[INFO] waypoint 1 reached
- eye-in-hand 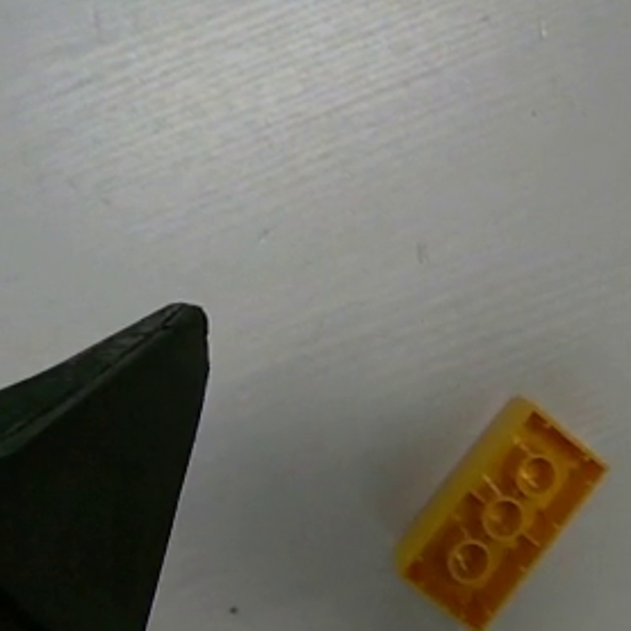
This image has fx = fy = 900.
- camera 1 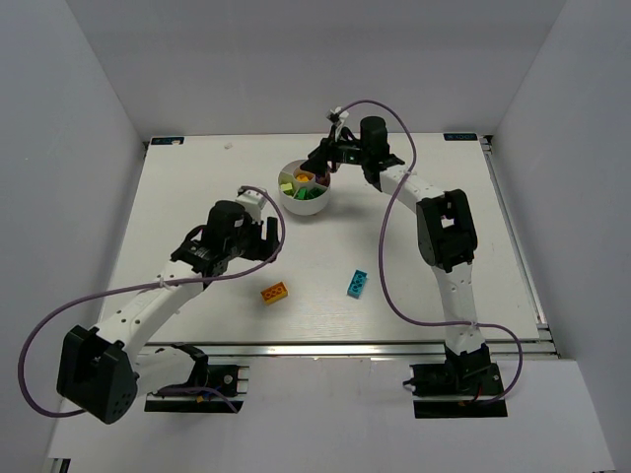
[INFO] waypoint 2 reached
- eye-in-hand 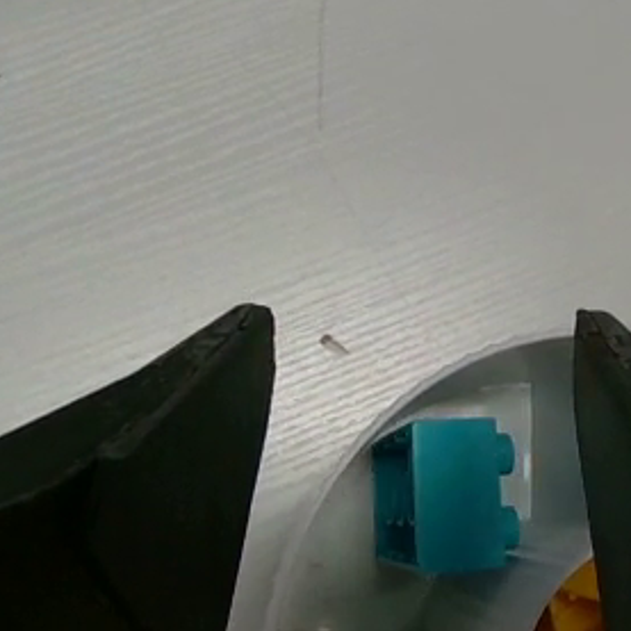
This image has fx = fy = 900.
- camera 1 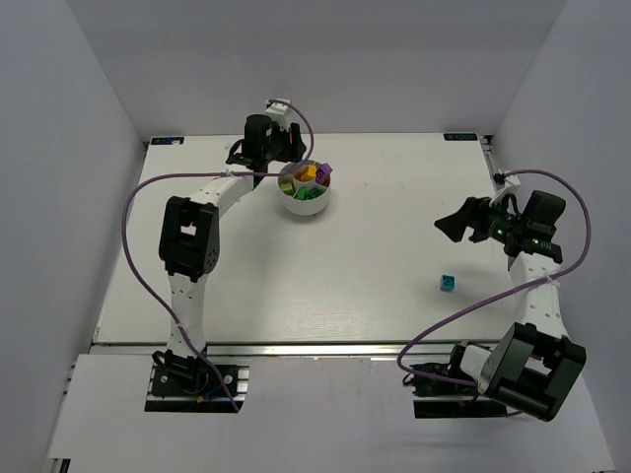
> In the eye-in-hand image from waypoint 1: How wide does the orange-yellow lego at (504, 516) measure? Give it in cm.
Around 3.6 centimeters, I'd say.
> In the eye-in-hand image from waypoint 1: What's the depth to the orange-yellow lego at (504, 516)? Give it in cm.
Roughly 26.9 centimeters.
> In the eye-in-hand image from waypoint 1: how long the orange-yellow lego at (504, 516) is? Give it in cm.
6.3 centimeters, roughly.
